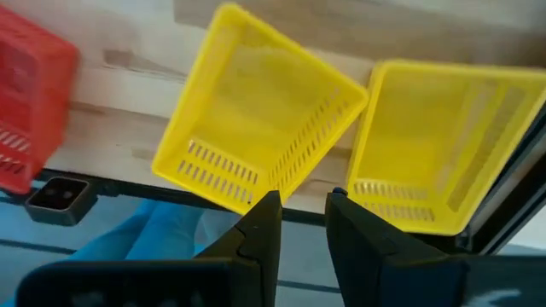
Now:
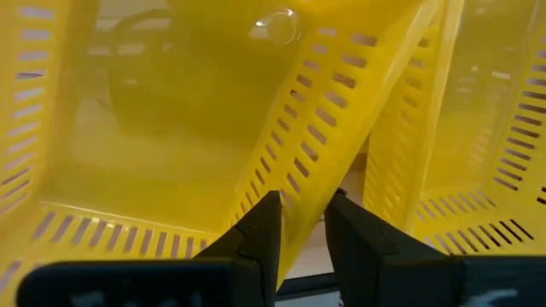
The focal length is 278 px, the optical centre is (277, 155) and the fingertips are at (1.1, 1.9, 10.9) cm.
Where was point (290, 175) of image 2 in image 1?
[303, 153]
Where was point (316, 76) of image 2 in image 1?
[326, 111]
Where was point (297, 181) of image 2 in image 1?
[305, 156]
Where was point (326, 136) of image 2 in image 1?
[320, 140]
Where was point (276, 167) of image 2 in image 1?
[299, 146]
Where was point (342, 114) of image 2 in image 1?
[328, 131]
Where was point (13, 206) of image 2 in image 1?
[180, 137]
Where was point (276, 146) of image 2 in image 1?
[302, 136]
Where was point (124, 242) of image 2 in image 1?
[221, 165]
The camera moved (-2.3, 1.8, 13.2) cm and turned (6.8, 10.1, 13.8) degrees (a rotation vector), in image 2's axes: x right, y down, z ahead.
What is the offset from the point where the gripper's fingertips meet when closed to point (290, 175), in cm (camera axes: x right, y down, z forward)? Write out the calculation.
Same point in image 1: (303, 153)
Lens distortion: small
With the camera's turn undone = (303, 153) rotated by (-6.8, -10.1, -13.8) degrees = (257, 186)
Disparity in x = 257 − 290 = -33 px
Pixels from centre = 257 − 277 = -20 px
Depth = (focal length × move right − pixels from centre × move ahead) ÷ disparity = (278 × (-2.3) − (-20) × 13.2) ÷ (-33) = (-639.4 − (-264)) ÷ (-33) = -375.4 ÷ (-33) = 11.4 cm
Right of the camera = (x − centre x) × depth ÷ focal length = (290 − 277) × 11.4 ÷ 278 = 0.5 cm
Down from the camera = (y − centre y) × depth ÷ focal length = (175 − 155) × 11.4 ÷ 278 = 0.8 cm
From the fingertips = (right, down, depth) − fingertips = (0.5, 0.8, 11.4) − (1.1, 1.9, 10.9) = (-0.6, -1.1, 0.5) cm
Would closing now pinch that exact spot? maybe
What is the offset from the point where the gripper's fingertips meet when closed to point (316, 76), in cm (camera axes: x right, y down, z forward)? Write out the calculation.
Same point in image 1: (326, 111)
Lens distortion: small
With the camera's turn undone = (326, 111) rotated by (-6.8, -10.1, -13.8) degrees = (269, 140)
Disparity in y = 140 − 76 = 64 px
Pixels from centre = 140 − 155 = -15 px
Depth = (focal length × move down − pixels from centre × move ahead) ÷ disparity = (278 × 1.8 − (-15) × 13.2) ÷ 64 = (500.4 − (-198)) ÷ 64 = 698.4 ÷ 64 = 10.9 cm
Right of the camera = (x − centre x) × depth ÷ focal length = (316 − 277) × 10.9 ÷ 278 = 1.5 cm
Down from the camera = (y − centre y) × depth ÷ focal length = (76 − 155) × 10.9 ÷ 278 = -3.1 cm
From the fingertips = (right, down, depth) − fingertips = (1.5, -3.1, 10.9) − (1.1, 1.9, 10.9) = (0.4, -5.0, 0.0) cm
Would closing now pinch that exact spot? no
